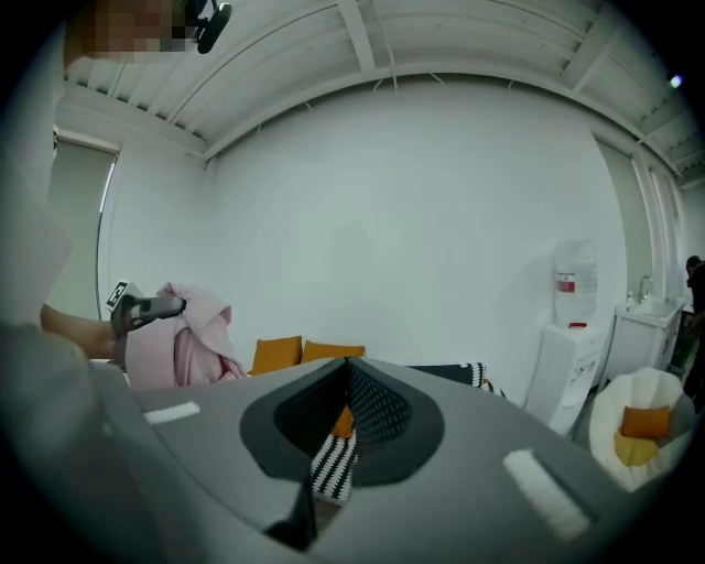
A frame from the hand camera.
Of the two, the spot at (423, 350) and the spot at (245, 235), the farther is the spot at (245, 235).
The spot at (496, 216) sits 30.6 in from the camera.
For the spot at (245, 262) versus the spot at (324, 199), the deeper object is the spot at (245, 262).
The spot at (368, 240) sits 41.0 in from the camera.
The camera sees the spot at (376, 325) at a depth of 41.3 in.
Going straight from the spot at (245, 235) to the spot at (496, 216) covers 77.5 in.
